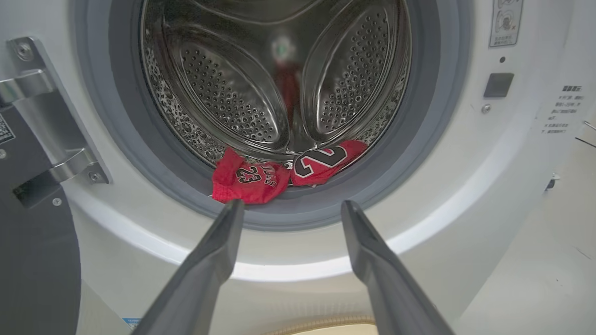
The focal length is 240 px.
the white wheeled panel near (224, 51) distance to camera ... white wheeled panel not visible
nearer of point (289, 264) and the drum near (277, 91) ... point (289, 264)
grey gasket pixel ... (125, 128)
